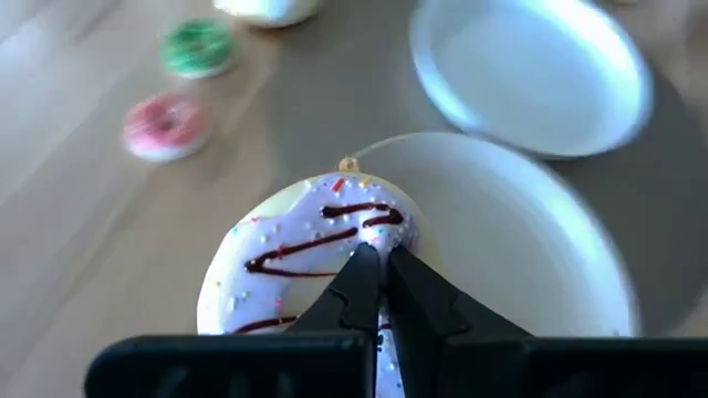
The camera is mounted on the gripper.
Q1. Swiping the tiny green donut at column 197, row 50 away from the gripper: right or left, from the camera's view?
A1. left

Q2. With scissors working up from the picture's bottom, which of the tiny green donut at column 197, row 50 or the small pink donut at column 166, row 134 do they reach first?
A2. the small pink donut

